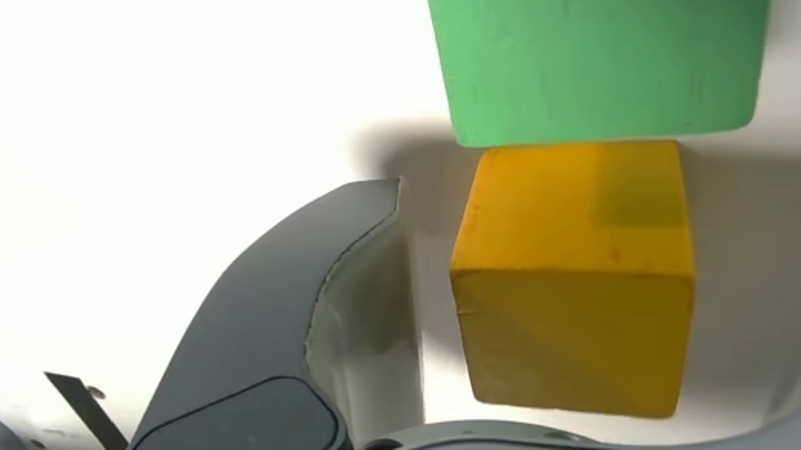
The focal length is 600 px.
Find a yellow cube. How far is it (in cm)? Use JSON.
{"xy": [572, 258], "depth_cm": 9.9}
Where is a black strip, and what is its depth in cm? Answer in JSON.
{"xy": [71, 386], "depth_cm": 27.2}
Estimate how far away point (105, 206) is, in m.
0.183
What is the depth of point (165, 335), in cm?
22.3
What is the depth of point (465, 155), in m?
0.138
